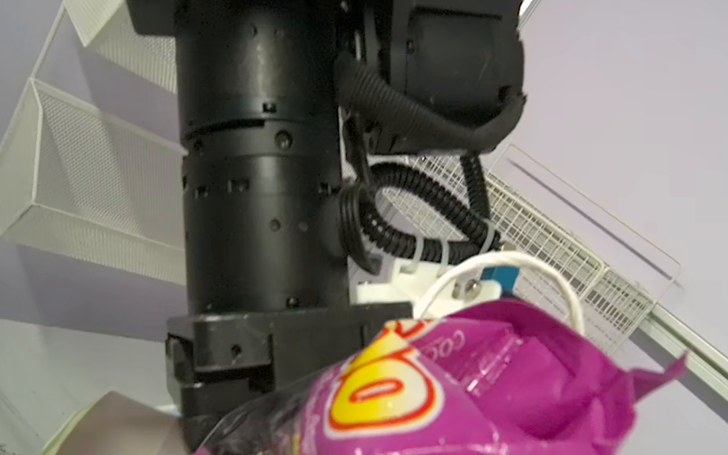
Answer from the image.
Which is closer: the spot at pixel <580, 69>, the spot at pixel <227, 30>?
the spot at pixel <227, 30>
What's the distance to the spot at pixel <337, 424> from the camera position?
8.0 cm
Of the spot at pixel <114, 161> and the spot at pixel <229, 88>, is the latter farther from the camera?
no
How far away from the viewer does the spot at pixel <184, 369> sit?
16.7 cm
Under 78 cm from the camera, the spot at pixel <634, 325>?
yes
